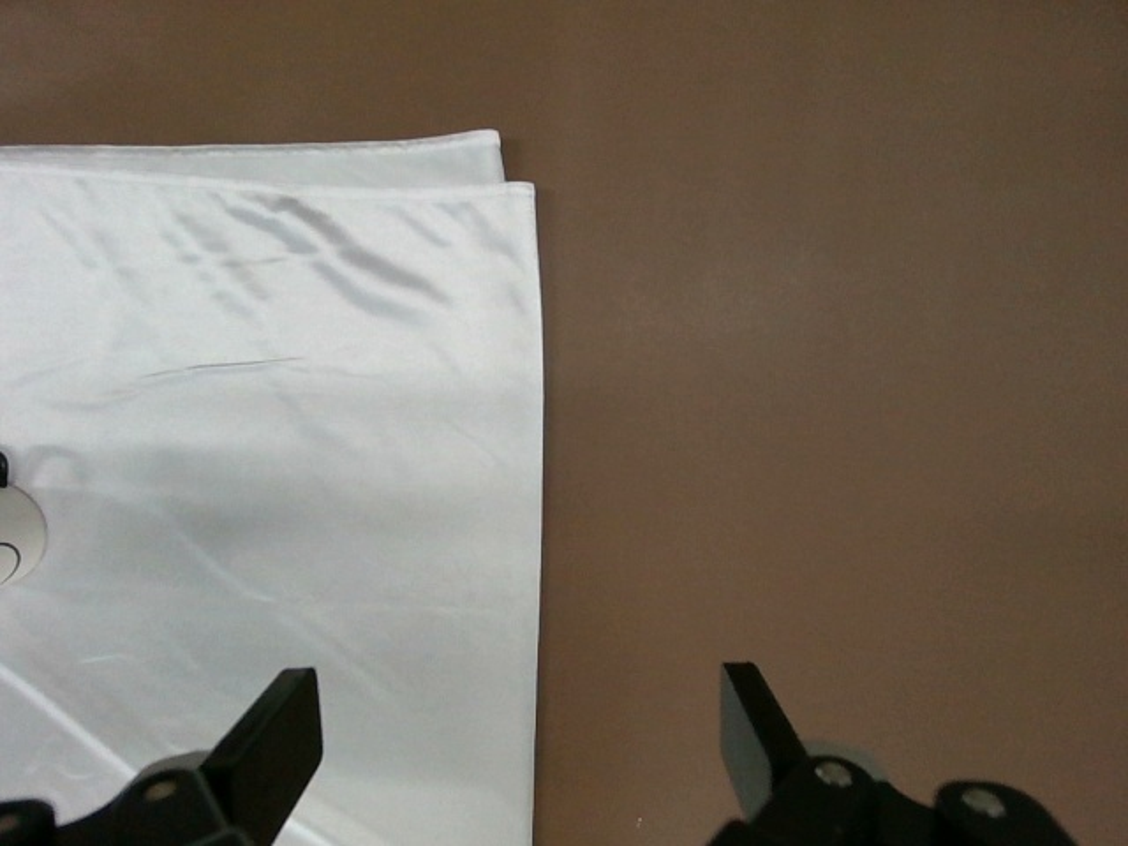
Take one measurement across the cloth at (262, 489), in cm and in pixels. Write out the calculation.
Actual span ~ 43.0 cm
Edge pixels: (23, 489), (540, 489)
Span in pixels = 540 - 23 = 517 px
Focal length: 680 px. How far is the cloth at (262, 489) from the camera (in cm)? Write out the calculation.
Distance = focal length * actual span / span in pixels = 680 * 43.0 / 517 = 56.6 cm
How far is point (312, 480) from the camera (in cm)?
55.5
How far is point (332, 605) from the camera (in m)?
0.567
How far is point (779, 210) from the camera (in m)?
0.521
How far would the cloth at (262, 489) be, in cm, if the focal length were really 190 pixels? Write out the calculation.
Distance = focal length * actual span / span in pixels = 190 * 43.0 / 517 = 15.8 cm
